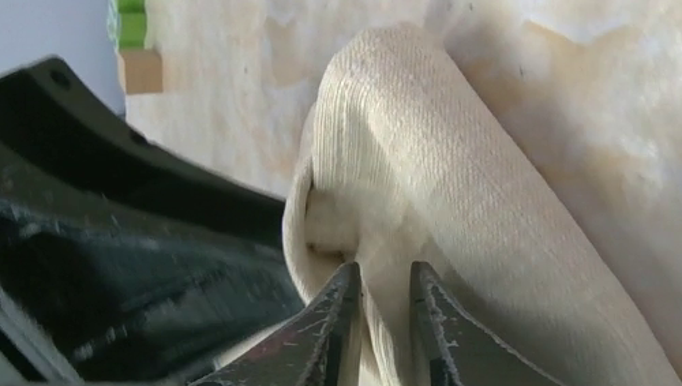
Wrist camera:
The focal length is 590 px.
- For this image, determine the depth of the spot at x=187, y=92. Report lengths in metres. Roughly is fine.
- 0.38 metres
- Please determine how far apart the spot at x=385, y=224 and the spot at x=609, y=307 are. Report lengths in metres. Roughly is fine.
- 0.06 metres
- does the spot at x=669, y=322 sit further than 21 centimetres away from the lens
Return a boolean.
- False
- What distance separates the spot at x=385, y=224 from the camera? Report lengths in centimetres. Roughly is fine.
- 15 centimetres
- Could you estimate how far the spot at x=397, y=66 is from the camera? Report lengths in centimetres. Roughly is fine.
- 13 centimetres
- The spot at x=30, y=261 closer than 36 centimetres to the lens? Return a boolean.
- True
